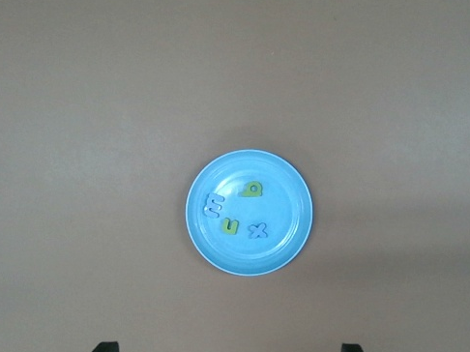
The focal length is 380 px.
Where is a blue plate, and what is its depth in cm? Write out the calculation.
Pixel: (249, 205)
Edges: (186, 212), (311, 212)
Size in the image = 311 - 186 = 125 px
True size ~ 19.8 cm
Distance = focal length * true size / size in the image = 380 * 19.8 / 125 = 60.2 cm
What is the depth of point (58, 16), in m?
0.57
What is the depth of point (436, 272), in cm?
63.2
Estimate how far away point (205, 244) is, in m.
0.60
